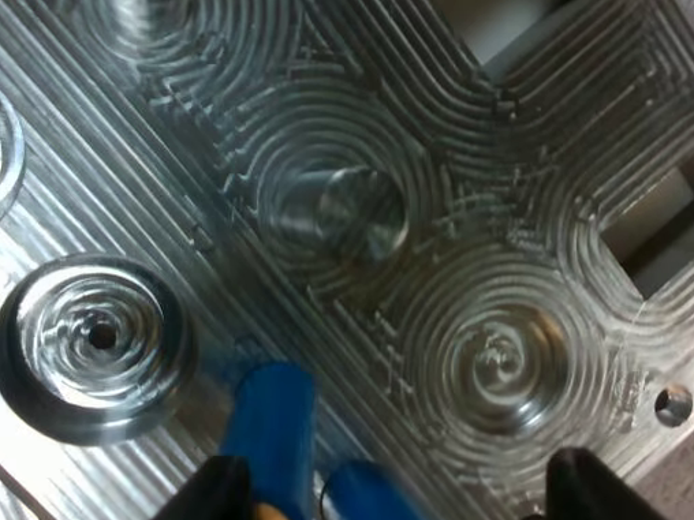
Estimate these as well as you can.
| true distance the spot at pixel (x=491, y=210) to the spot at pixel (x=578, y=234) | 0.02 m |
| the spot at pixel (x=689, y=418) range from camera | 0.21 m |
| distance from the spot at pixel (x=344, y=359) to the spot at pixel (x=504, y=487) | 0.05 m |
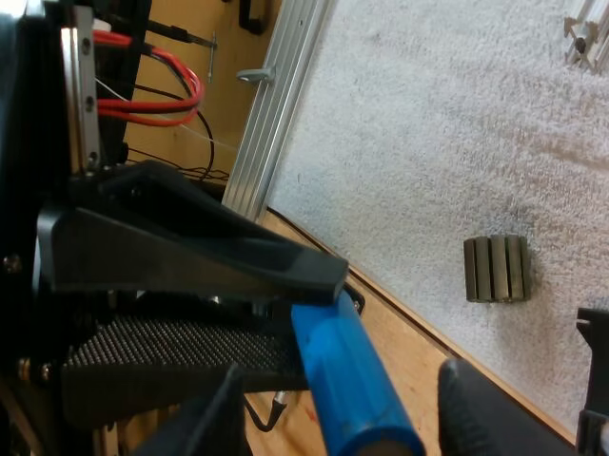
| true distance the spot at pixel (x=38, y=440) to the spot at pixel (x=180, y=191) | 0.09 m |
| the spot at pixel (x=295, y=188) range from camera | 0.63 m |
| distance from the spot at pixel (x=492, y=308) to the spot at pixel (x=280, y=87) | 0.37 m |
